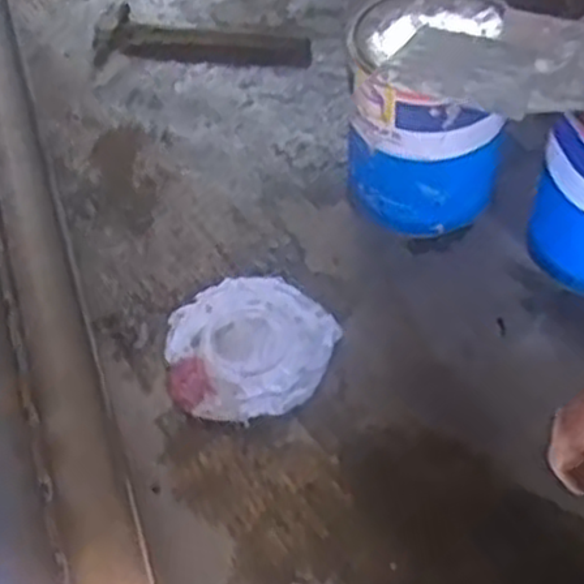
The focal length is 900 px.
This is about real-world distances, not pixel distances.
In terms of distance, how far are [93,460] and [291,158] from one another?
445 mm

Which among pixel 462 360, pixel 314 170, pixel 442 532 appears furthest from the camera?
pixel 314 170

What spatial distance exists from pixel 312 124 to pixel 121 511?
0.530 m

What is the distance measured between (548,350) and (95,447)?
45.4 cm

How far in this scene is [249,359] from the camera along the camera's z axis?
0.900 meters

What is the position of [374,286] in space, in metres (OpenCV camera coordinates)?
(0.087, -0.006, 0.969)

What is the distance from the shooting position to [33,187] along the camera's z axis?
1046 mm

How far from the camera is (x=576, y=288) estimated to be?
0.946m

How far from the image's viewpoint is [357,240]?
1.008 meters

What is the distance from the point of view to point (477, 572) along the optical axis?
2.600 ft

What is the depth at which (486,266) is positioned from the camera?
38.34 inches

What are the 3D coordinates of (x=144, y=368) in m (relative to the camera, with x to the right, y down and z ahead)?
(-0.154, 0.079, 0.930)

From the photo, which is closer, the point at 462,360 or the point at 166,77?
the point at 462,360

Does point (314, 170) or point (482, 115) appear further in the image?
point (314, 170)

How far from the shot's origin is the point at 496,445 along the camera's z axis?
2.799 feet

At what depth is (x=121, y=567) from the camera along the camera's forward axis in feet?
2.564

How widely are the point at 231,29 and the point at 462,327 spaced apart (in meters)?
0.541

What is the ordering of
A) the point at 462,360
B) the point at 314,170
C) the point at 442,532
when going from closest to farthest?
1. the point at 442,532
2. the point at 462,360
3. the point at 314,170

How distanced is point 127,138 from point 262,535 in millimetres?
545

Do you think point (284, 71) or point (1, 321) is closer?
point (1, 321)

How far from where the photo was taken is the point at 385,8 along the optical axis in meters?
0.915

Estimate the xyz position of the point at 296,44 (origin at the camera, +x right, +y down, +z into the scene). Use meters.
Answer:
(0.004, -0.317, 1.191)

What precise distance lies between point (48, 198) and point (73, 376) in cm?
24.0
